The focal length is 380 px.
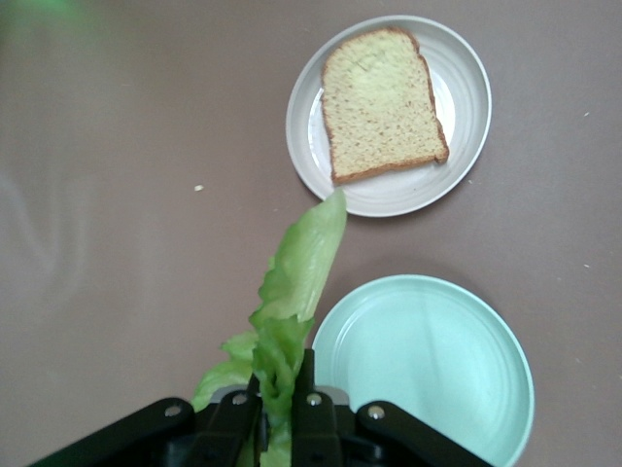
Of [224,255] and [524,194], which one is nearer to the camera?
[524,194]

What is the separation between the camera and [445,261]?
14.30 inches

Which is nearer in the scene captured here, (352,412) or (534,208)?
(352,412)

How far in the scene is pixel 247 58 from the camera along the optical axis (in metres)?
0.450

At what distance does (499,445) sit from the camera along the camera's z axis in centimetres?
32.4

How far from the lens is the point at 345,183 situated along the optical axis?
0.388 m

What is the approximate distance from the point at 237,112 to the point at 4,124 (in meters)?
0.418

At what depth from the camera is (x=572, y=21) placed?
1.119 ft

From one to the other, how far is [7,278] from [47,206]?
13.0 centimetres

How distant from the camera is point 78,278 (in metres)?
0.517

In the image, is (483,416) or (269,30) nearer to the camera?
(483,416)

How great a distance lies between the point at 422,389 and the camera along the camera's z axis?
35.6 cm

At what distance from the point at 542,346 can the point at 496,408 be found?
69 millimetres

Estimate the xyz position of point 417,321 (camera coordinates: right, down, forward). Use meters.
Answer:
(0.100, 0.083, 0.361)

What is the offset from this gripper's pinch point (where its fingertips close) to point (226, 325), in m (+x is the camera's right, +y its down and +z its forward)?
(-0.090, 0.045, 0.273)

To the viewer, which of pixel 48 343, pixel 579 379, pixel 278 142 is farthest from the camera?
pixel 48 343

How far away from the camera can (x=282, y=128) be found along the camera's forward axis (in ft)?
1.409

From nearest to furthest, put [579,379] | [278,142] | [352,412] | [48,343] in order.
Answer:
1. [352,412]
2. [579,379]
3. [278,142]
4. [48,343]

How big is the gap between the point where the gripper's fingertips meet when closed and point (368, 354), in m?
0.228

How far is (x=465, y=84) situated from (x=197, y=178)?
0.315m

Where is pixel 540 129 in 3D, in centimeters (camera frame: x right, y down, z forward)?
(21.0, -9.7, 34.4)

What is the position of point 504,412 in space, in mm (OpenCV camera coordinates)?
(168, 155, 327)

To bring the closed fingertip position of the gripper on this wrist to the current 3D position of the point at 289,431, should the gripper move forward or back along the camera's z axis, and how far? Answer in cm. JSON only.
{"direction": "back", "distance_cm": 4.0}

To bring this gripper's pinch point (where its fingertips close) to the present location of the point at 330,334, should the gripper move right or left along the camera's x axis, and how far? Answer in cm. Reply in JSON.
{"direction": "right", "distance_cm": 2.8}

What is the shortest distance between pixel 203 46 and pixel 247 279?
11.78 inches

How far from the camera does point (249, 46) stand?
450mm

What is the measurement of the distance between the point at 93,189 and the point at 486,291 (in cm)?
50.8
